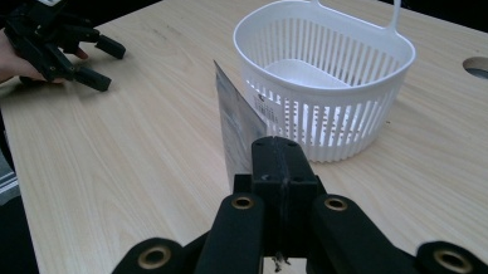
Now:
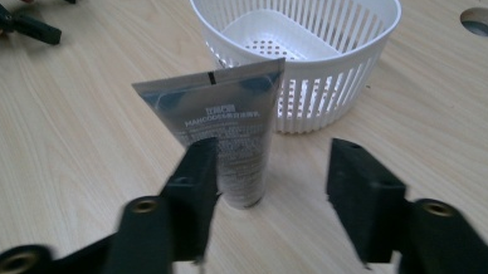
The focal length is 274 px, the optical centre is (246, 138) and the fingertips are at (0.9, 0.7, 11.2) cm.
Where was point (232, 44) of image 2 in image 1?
[274, 77]
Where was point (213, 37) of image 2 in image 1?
[254, 72]
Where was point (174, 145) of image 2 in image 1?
[211, 174]
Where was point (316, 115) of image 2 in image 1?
[344, 142]
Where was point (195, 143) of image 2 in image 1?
[255, 142]
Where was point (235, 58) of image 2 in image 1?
[276, 90]
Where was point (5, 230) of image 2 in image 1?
[50, 252]
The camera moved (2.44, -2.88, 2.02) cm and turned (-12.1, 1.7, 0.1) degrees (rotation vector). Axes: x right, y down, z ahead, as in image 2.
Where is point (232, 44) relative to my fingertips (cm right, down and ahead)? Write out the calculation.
Match in image 1: (274, 77)
Lens distortion: small
With the camera's turn undone = (274, 77) rotated by (12.1, -1.7, -0.1) degrees = (267, 12)
Shift in x = 267 - 232 = 35 px
Pixels from centre = 267 - 246 = 21 px
Depth = (focal length × move right - pixels from centre × move ahead) / shift = (274 × 2.44 - 21 × 2.02) / 35 = (668.56 - 42.42) / 35 = 626.14 / 35 = 17.9 cm
Right of the camera = (x - centre x) × depth / focal length = (232 - 246) × 17.9 / 274 = -0.9 cm
Down from the camera = (y - centre y) × depth / focal length = (44 - 138) × 17.9 / 274 = -6.1 cm
Offset = (right, down, depth) - fingertips = (-0.9, -6.1, 17.9) - (0.9, 0.7, 11.2) = (-1.8, -6.8, 6.7) cm
Is that point where the fingertips would close? no
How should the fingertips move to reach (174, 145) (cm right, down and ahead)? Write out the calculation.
Match in image 1: (211, 174)
Lens distortion: small
With the camera's turn undone = (211, 174) rotated by (12.1, -1.7, -0.1) degrees = (203, 116)
Shift in x = 203 - 174 = 29 px
Pixels from centre = 203 - 246 = -43 px
Depth = (focal length × move right - pixels from centre × move ahead) / shift = (274 × 2.44 - (-43) × 2.02) / 29 = (668.56 - (-86.86)) / 29 = 755.42 / 29 = 26.0 cm
Right of the camera = (x - centre x) × depth / focal length = (174 - 246) × 26.0 / 274 = -6.8 cm
Down from the camera = (y - centre y) × depth / focal length = (145 - 138) × 26.0 / 274 = 0.7 cm
Offset = (right, down, depth) - fingertips = (-6.8, 0.7, 26.0) - (0.9, 0.7, 11.2) = (-7.7, 0.0, 14.8) cm
Is that point where the fingertips would close? no
